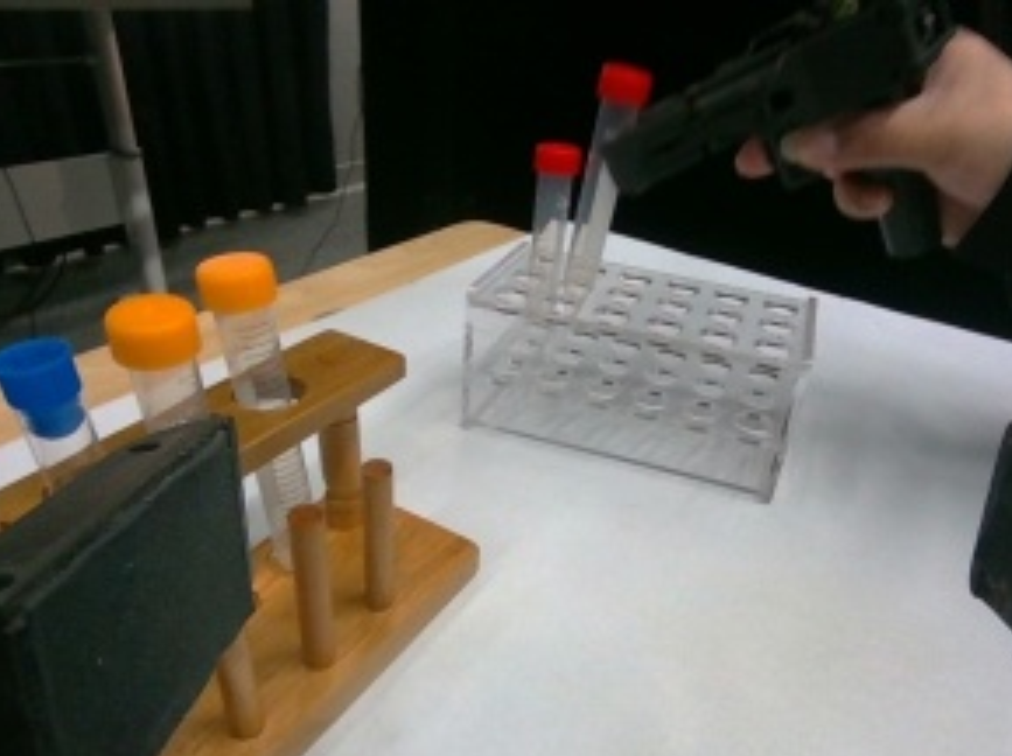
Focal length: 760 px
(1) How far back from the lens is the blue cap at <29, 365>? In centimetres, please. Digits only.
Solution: 17.0
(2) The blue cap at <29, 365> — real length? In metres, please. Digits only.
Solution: 0.023
